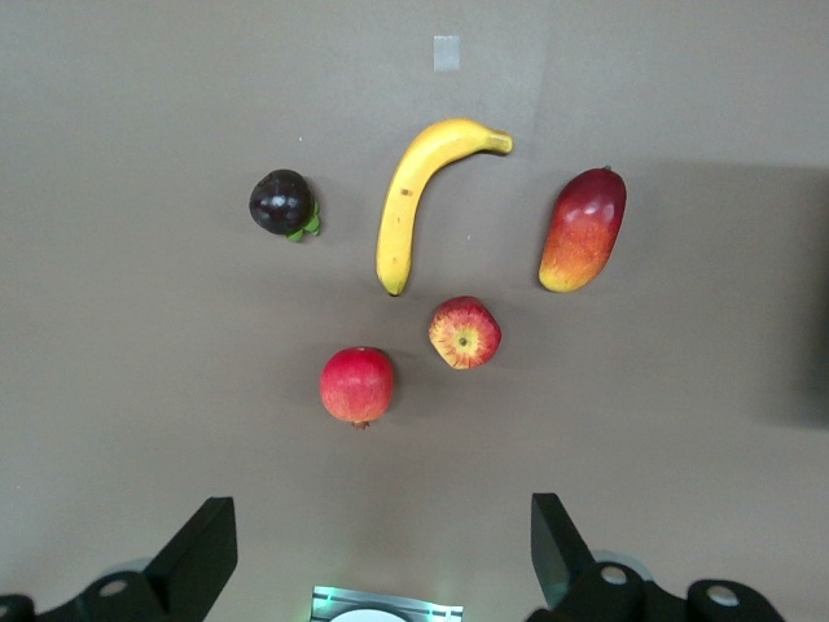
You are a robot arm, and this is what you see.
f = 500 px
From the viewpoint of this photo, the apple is 48.0 centimeters away.
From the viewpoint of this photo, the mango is 44.9 centimeters away.
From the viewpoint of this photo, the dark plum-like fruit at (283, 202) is 46.5 centimeters away.
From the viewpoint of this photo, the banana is 47.4 centimeters away.
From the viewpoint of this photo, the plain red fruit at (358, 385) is 49.7 centimeters away.
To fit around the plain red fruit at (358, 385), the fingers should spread 7.5 centimeters.
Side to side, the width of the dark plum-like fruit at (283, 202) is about 5.7 centimeters.
